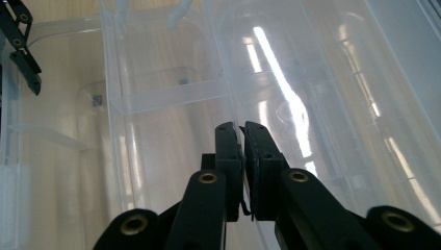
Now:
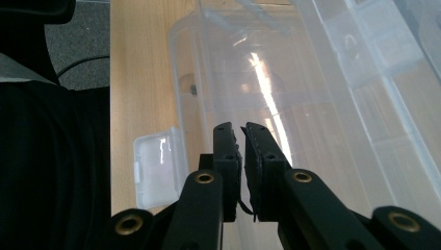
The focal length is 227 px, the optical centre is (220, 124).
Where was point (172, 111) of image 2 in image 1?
[70, 129]
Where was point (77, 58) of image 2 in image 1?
hidden
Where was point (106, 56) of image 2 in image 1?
hidden
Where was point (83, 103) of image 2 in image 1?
out of view
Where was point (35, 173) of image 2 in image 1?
out of view
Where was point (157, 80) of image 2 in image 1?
[56, 95]
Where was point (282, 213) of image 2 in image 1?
on the gripper
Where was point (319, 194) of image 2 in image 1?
on the gripper
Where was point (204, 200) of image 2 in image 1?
on the gripper
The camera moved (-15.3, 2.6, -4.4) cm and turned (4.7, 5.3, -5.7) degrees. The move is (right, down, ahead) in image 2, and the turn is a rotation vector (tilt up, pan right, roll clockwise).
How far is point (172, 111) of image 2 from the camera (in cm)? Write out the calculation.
Same point in image 1: (70, 129)
Lens distortion: small
Corrected for the turn = (70, 129) rotated by (-4.7, -5.3, 5.7) degrees = (37, 132)
Shift in x = 37 − 172 = -135 px
Pixels from centre = 37 − 220 = -183 px
Depth = (focal length × move right − pixels from centre × move ahead) ÷ shift = (227 × (-15.3) − (-183) × (-4.4)) ÷ (-135) = (-3473.1 − 805.2) ÷ (-135) = -4278.3 ÷ (-135) = 31.7 cm
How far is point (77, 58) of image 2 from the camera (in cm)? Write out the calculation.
Same point in image 1: hidden, so can't triangulate
Depth by eye ≈ 101.7 cm
